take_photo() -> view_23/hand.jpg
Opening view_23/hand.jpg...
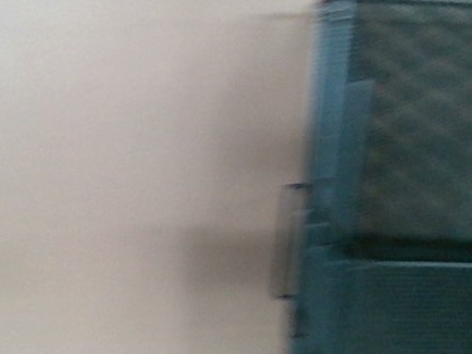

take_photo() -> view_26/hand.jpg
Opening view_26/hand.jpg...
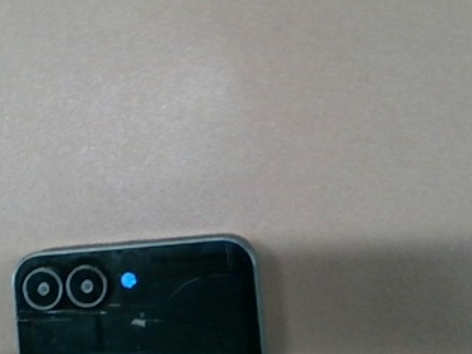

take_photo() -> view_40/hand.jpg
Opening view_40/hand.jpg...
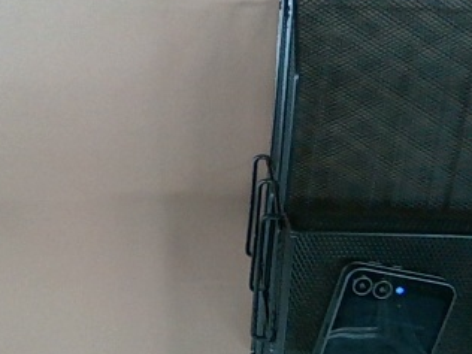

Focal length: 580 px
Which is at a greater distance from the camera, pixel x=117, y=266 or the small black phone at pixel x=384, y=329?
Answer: pixel x=117, y=266
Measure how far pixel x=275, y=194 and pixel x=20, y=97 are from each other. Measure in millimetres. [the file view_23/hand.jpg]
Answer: 202 mm
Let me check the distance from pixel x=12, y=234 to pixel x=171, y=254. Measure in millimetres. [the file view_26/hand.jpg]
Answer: 55 mm
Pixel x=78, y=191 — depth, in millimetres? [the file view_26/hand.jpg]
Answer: 182 mm
